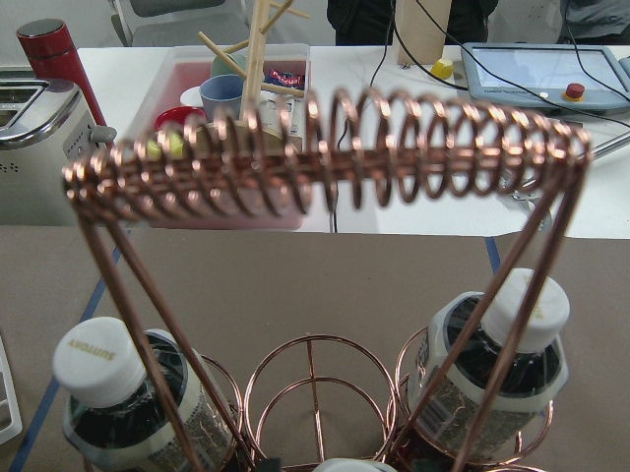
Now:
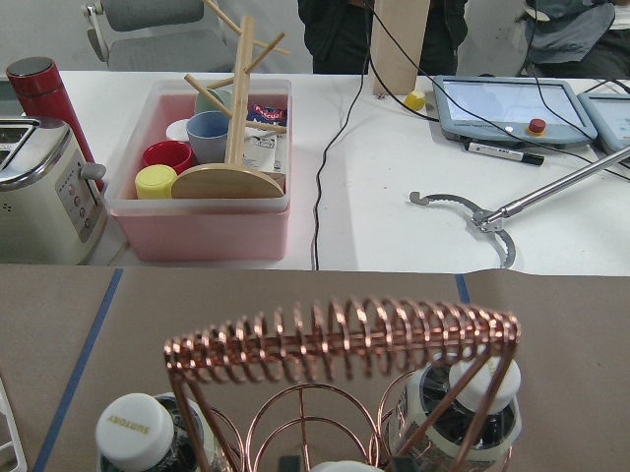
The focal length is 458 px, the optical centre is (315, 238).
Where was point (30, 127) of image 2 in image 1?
[39, 88]
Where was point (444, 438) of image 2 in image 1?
[472, 383]
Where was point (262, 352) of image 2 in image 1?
[200, 165]
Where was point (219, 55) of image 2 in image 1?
[241, 37]
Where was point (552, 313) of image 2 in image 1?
[595, 277]
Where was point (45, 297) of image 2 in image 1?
[50, 258]
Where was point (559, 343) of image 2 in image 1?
[603, 310]
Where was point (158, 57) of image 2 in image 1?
[181, 41]
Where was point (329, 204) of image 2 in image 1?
hidden
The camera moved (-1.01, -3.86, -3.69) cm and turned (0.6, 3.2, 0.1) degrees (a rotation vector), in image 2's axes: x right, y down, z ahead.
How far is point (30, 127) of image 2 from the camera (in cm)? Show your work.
Match in image 1: (39, 88)
Lens distortion: small
Corrected for the turn = (39, 88) rotated by (-0.6, -3.2, -0.1) degrees = (4, 88)
Shift in y = 88 - 127 = -39 px
Pixels from centre = 88 - 238 = -150 px
Depth = (focal length * move down - pixels from centre * move ahead) / shift = (458 * (-3.86) - (-150) * (-3.69)) / (-39) = (-1767.88 - 553.5) / (-39) = -2321.38 / (-39) = 59.5 cm
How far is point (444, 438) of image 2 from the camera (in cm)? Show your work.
Match in image 1: (472, 383)
Lens distortion: small
Corrected for the turn = (472, 383) rotated by (-0.6, -3.2, -0.1) degrees = (445, 385)
Shift in y = 385 - 438 = -53 px
Pixels from centre = 385 - 238 = 147 px
Depth = (focal length * move down - pixels from centre * move ahead) / shift = (458 * (-3.86) - 147 * (-3.69)) / (-53) = (-1767.88 - (-542.43)) / (-53) = -1225.45 / (-53) = 23.1 cm
